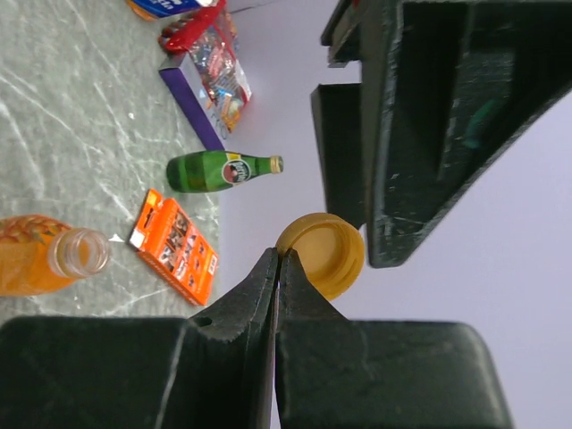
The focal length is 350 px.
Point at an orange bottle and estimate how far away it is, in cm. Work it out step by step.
Pixel: (46, 254)
Edge pixels: (54, 220), (54, 290)
Size in the image = 290 - 220 = 70 px
True size ≈ 5.6 cm
Depth = focal length · true size / size in the image = 350 · 5.6 / 70 = 28.0 cm
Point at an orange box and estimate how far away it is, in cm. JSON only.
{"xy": [167, 240], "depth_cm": 51.8}
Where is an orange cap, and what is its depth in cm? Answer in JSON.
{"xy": [328, 245], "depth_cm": 16.1}
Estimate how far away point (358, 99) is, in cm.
17.6
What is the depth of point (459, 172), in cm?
11.7
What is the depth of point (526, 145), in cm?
62.3
